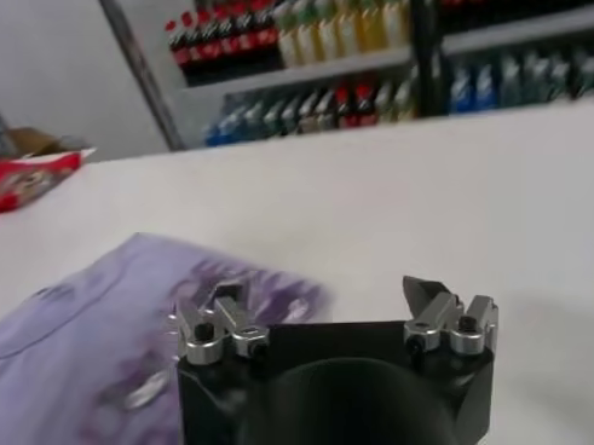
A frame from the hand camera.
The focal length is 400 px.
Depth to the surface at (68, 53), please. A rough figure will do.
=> 2.36 m
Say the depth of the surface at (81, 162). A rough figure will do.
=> 0.88 m
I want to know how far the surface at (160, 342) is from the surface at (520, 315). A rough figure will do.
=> 0.29 m
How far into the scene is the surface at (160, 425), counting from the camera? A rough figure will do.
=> 0.29 m
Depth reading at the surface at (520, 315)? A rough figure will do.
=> 0.26 m
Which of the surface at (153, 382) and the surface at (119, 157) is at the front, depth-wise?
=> the surface at (153, 382)
